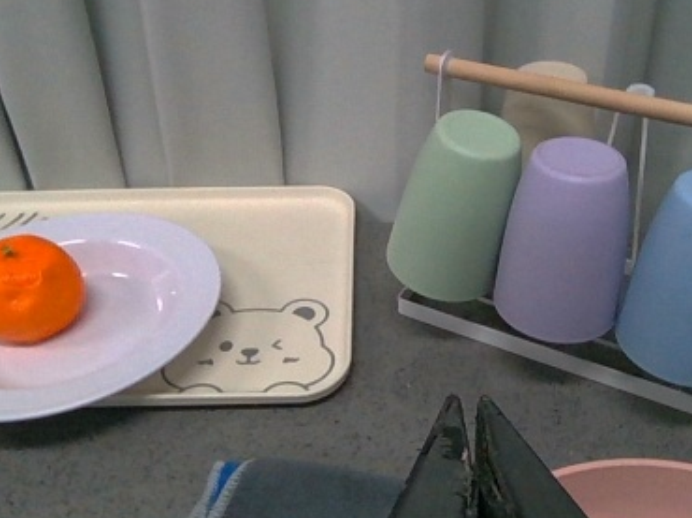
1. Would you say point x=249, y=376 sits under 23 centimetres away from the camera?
No
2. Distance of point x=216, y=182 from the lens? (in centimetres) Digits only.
69.9
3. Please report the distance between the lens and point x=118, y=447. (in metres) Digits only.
0.460
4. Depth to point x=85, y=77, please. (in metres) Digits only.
0.630
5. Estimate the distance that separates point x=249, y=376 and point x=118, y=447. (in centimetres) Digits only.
9.3
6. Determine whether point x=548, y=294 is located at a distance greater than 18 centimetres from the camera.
Yes
